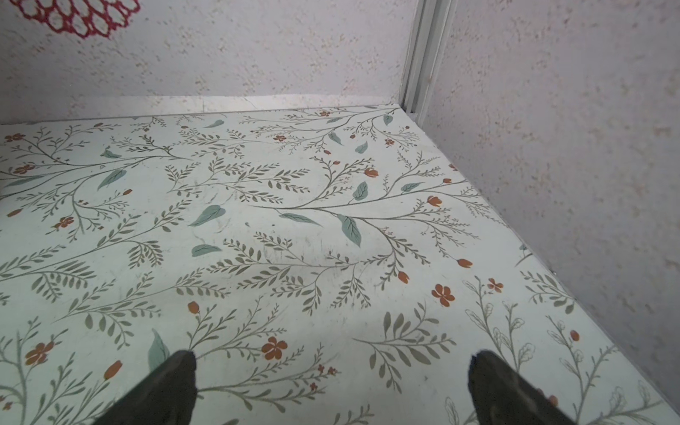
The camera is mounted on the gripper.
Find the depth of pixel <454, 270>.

It's about 23.8 cm away.

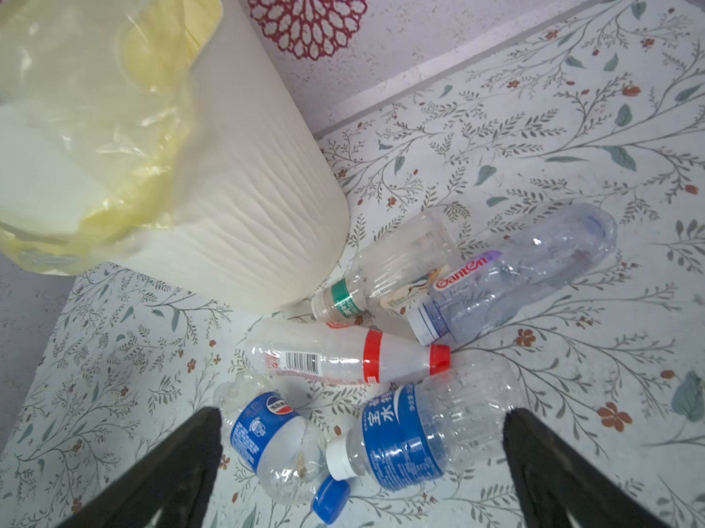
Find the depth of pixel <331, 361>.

It's about 27.4 cm away.

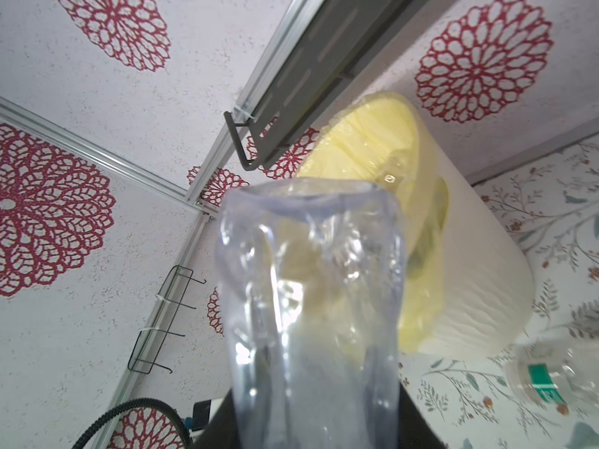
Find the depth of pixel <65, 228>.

It's about 66.3 cm away.

